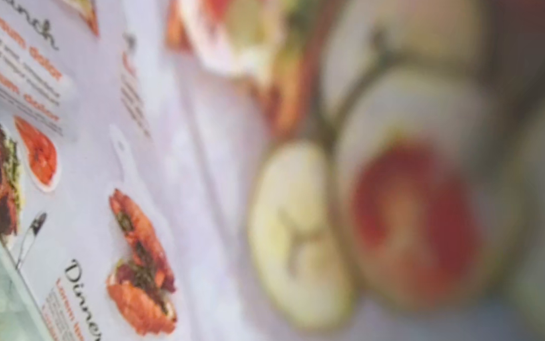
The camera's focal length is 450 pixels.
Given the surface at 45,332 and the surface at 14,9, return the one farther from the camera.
The surface at 45,332.
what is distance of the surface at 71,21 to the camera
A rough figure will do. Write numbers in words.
Eleven centimetres.
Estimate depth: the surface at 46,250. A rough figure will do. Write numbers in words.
Fifteen centimetres.
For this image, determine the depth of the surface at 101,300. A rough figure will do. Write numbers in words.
Fourteen centimetres.
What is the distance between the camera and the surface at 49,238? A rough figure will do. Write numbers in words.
Fifteen centimetres.
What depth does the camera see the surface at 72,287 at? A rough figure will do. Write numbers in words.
Fifteen centimetres.
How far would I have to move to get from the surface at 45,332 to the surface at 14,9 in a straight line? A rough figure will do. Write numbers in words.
Ten centimetres.
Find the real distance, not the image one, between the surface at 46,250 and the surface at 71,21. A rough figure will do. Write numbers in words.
Eight centimetres.
